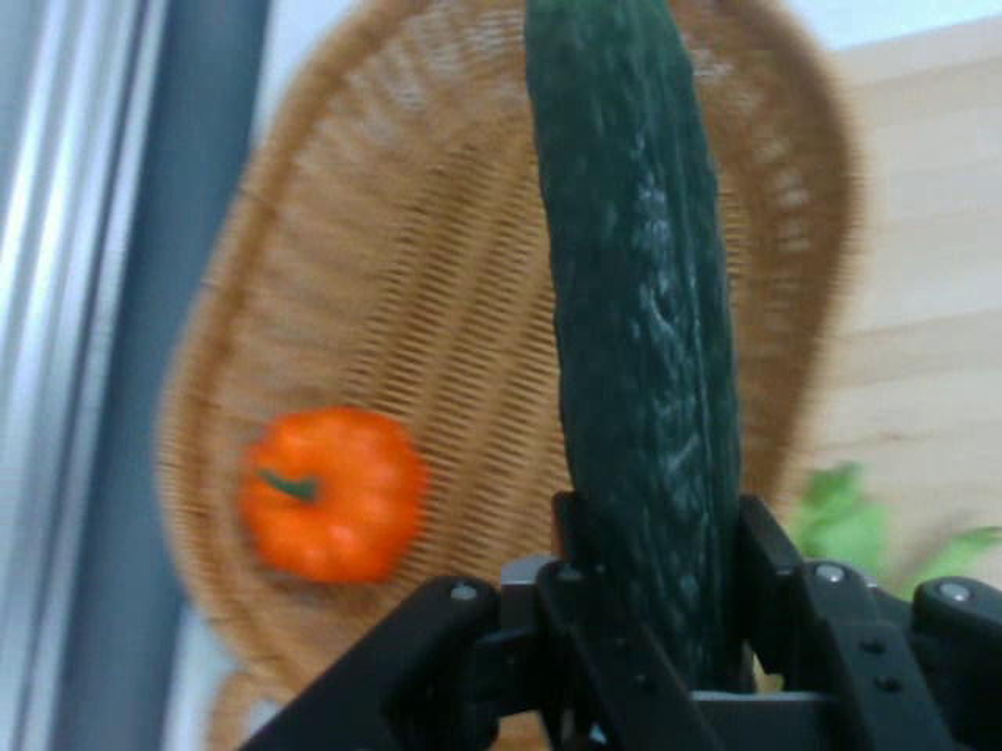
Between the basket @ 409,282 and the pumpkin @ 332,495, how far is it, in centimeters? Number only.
11.9

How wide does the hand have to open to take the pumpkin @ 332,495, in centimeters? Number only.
8.2

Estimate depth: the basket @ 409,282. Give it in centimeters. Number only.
47.6

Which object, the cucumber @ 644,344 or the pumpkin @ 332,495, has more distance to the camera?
pumpkin

